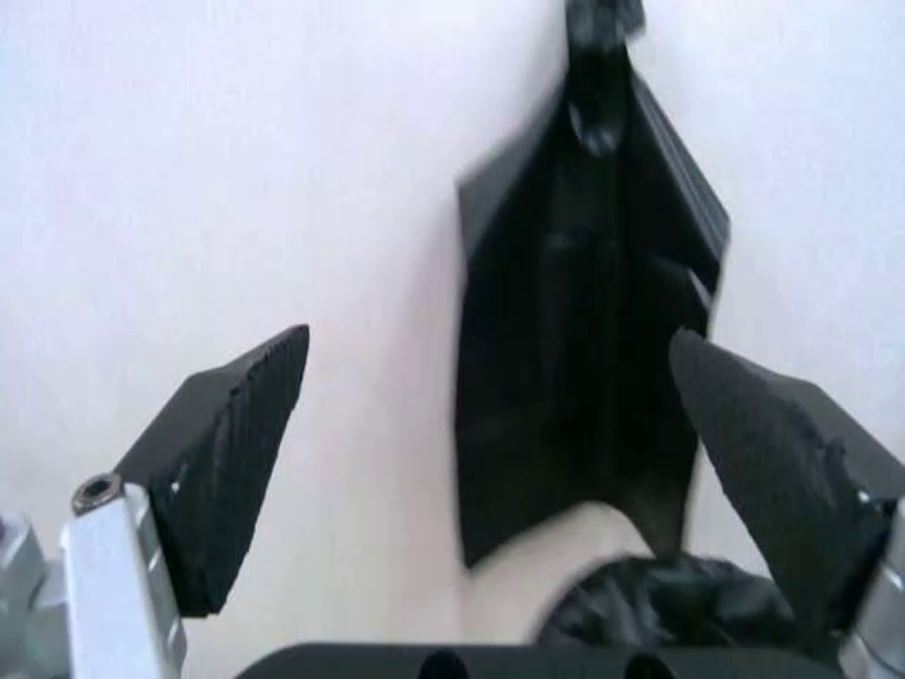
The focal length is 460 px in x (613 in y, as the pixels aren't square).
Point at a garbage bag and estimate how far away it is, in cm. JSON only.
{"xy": [596, 225], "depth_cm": 44.9}
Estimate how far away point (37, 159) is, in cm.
38.8
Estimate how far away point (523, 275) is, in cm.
43.4
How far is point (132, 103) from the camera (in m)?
0.389
